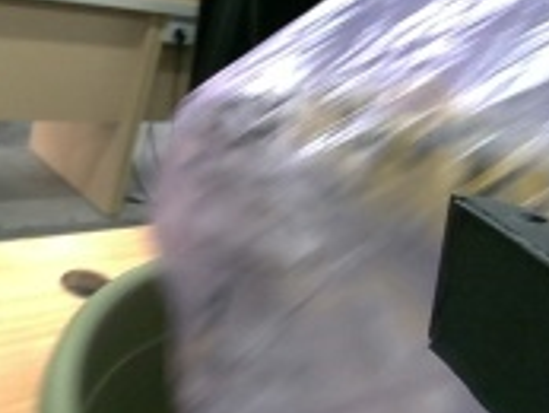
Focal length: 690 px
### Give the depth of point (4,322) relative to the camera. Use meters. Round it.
0.49 meters.

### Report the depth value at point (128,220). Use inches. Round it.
88 inches.

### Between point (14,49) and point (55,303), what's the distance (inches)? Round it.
54 inches.

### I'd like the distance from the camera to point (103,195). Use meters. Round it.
2.25 meters.

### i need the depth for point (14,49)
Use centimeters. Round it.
171 centimeters.

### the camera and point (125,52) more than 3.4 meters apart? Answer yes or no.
No.

